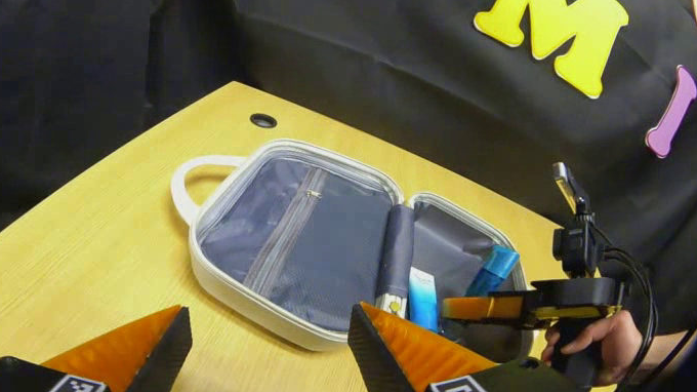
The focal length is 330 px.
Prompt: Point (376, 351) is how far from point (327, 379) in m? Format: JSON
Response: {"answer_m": 0.199}

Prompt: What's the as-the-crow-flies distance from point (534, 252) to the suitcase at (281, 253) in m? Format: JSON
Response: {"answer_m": 0.558}

